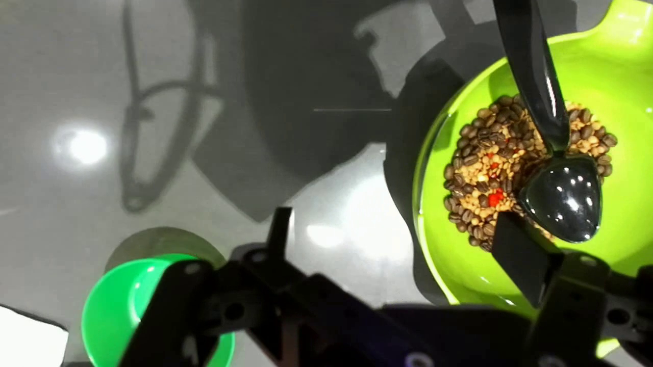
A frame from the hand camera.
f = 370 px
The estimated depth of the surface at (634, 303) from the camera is 11cm.
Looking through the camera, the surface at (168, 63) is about 31cm away.
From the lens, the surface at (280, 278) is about 10cm away.
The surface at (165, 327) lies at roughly 8cm from the camera.
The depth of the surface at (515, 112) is 28cm.
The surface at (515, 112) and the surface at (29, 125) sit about 40cm from each other.
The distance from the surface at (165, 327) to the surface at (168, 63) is 27cm.
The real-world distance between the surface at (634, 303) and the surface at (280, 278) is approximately 10cm.
